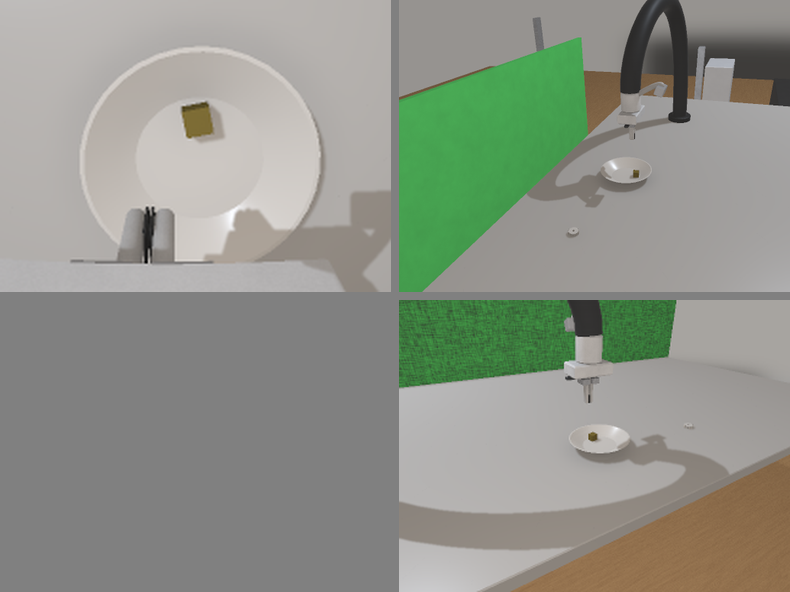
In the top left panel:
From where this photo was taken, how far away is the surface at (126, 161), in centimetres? 26.3 centimetres
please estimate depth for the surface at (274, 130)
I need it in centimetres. 25.8 centimetres
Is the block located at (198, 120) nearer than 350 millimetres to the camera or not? yes
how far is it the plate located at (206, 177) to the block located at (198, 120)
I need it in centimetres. 4.7 centimetres
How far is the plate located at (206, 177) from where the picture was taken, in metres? 0.272 metres
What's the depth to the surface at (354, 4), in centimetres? 24.3 centimetres
